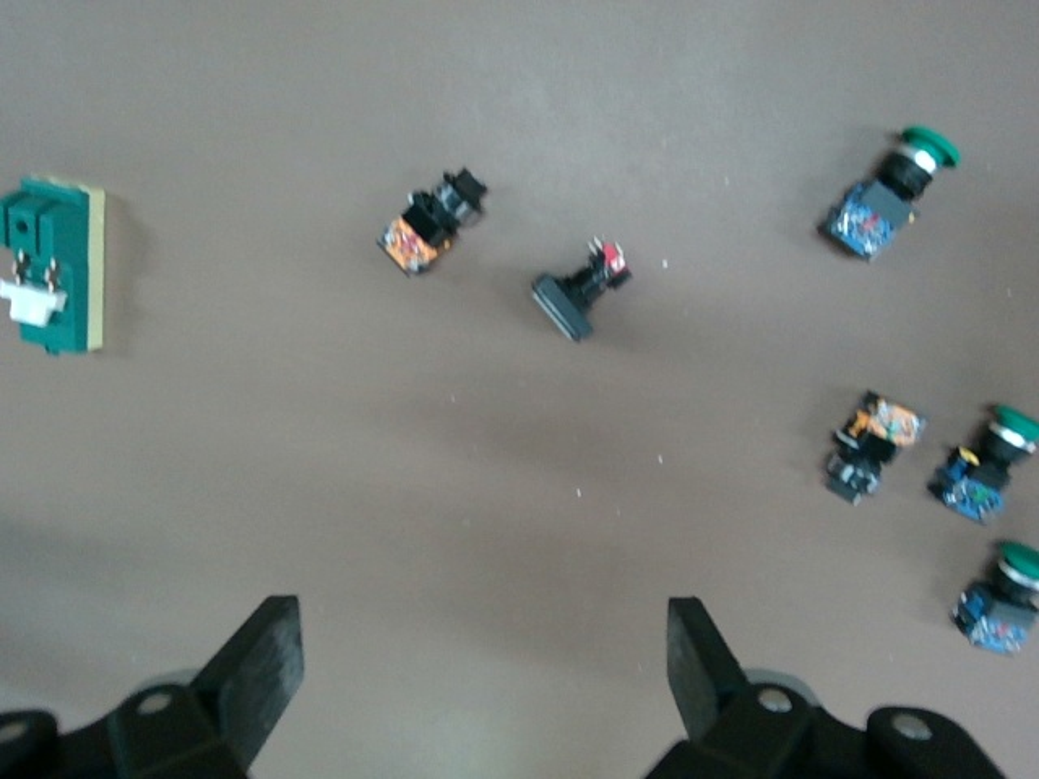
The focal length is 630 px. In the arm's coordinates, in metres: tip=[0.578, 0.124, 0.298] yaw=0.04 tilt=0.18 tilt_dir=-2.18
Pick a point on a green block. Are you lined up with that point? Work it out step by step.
Green block: pixel (52, 226)
Going straight down, the gripper lands at: (549, 366)
Offset right in the picture ≈ -0.330 m
Offset up in the picture ≈ 0.106 m
Picture right, in the arm's axes = (cos(yaw), sin(yaw)) = (cos(0.04), sin(0.04)) = (0.999, 0.040)
Picture up, in the arm's axes = (-sin(yaw), cos(yaw)) = (-0.040, 0.999)
Move = offset right * picture right + offset up * picture up = -0.330 * (0.999, 0.040) + 0.106 * (-0.040, 0.999) = (-0.334, 0.093) m
New position = tip + move = (0.578, 0.124) + (-0.334, 0.093) = (0.244, 0.217) m
Distance to move = sqrt((-0.334)^2 + 0.093^2) = 0.347 m
Lined up (within 0.02 m)? 0.347 >= 0.02, so no
